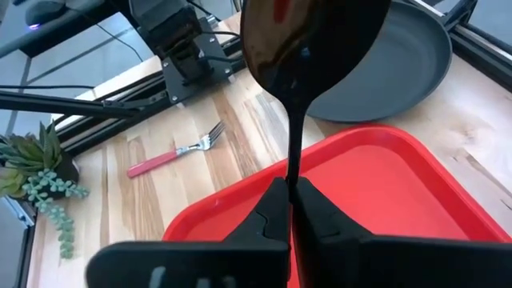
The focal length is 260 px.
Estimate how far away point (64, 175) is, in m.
0.42
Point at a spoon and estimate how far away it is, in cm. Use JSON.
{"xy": [308, 37], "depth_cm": 7.8}
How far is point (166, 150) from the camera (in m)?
0.44
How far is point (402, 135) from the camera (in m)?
0.31
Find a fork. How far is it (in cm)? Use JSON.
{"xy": [203, 145], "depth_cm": 42.2}
